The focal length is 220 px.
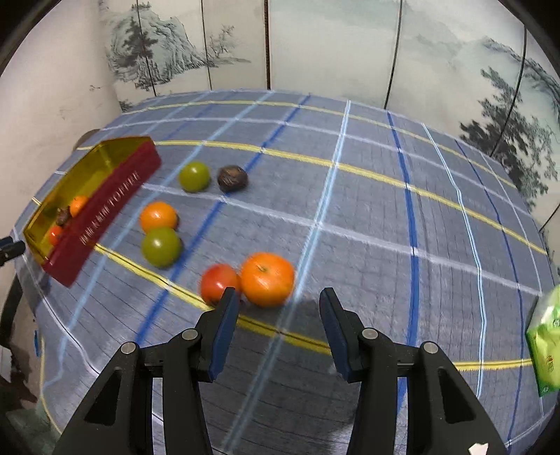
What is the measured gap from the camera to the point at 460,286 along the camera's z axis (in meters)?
0.159

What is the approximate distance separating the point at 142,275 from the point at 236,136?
0.849 feet

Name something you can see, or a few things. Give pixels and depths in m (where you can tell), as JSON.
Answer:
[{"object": "red tomato", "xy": [219, 282], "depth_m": 0.143}, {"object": "green packet", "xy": [546, 336]}, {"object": "green fruit", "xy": [161, 246], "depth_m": 0.160}]

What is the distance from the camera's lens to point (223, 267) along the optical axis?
0.153 meters

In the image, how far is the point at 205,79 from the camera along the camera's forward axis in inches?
37.80

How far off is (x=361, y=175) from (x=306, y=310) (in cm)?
19.0

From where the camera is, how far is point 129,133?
39.1cm

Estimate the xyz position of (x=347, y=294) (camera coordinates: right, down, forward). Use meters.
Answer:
(0.056, 0.046, 0.165)

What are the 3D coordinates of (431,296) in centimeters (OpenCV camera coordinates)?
(14.2, 5.5, 15.7)

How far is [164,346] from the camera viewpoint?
0.232 ft

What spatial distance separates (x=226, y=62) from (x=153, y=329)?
45.86 inches

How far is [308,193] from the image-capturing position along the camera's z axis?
0.235 meters

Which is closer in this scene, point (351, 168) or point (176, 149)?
point (351, 168)

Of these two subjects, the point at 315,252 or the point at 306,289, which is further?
the point at 315,252

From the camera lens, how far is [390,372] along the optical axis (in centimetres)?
5.2

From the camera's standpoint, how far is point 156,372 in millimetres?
61

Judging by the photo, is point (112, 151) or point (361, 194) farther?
point (112, 151)
